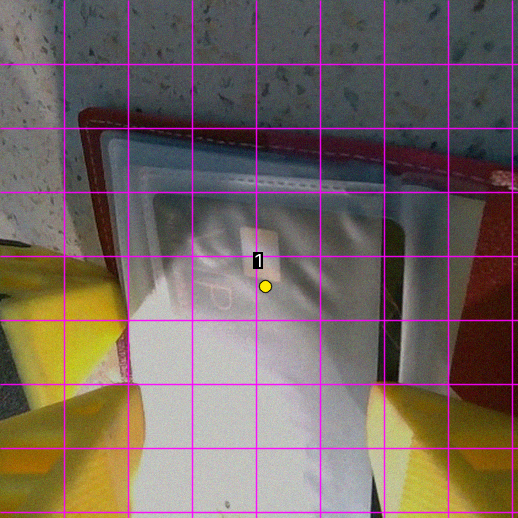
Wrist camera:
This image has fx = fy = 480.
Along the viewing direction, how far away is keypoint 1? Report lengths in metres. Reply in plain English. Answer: Estimated at 0.111 metres.
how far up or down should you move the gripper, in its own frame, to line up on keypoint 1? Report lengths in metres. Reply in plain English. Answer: Keypoint 1 is 0.011 metres up.
